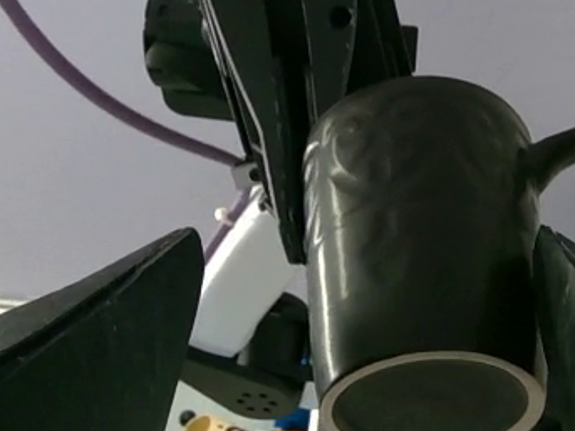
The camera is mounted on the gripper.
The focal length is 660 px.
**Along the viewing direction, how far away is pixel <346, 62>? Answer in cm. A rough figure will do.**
I'd say 21 cm.

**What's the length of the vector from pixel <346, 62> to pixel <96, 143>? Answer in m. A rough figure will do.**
Approximately 0.67 m.

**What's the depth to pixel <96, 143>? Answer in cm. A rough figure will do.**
83 cm or so.

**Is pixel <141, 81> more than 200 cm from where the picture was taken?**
No

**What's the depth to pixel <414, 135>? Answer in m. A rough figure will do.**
0.15 m.

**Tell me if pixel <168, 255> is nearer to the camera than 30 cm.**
Yes

